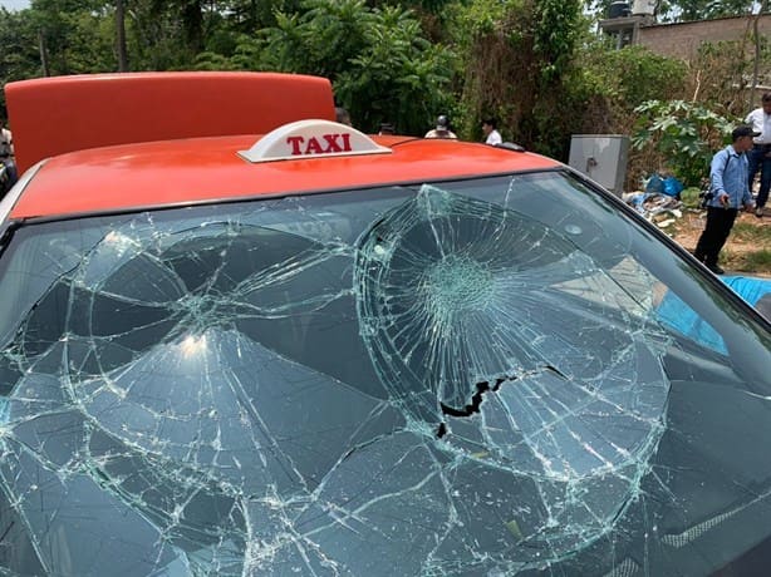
Q: Please estimate the real-world length of the white taxi sign box @ (312, 142), taking its longest visible dimension.
A: About 0.33 m.
Q: How far does the camera sit from the white taxi sign box @ (312, 142)?
A: About 2.02 m.
Q: Could you tell me how far apart the orange car roof @ (239, 173) and the white taxi sign box @ (312, 142) really are?
A: About 0.18 m.
Q: please estimate depth for the orange car roof @ (239, 173)
A: About 1.95 m.
